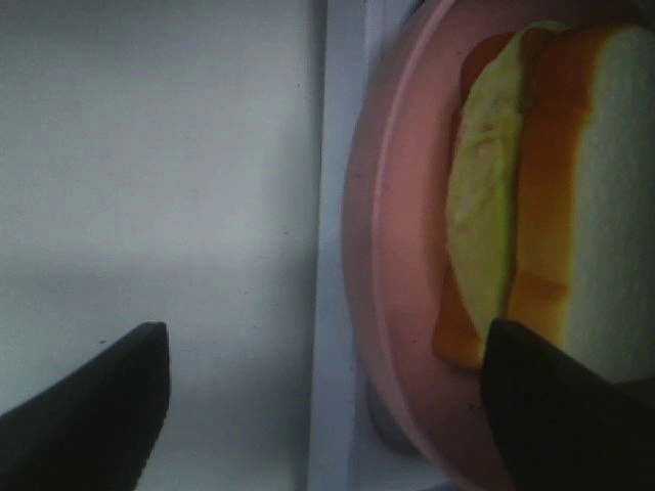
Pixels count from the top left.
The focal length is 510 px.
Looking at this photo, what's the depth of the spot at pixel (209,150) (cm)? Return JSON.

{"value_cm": 20.9}

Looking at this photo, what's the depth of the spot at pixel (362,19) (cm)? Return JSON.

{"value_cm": 19.1}

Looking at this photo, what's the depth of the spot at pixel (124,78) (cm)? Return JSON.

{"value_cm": 19.0}

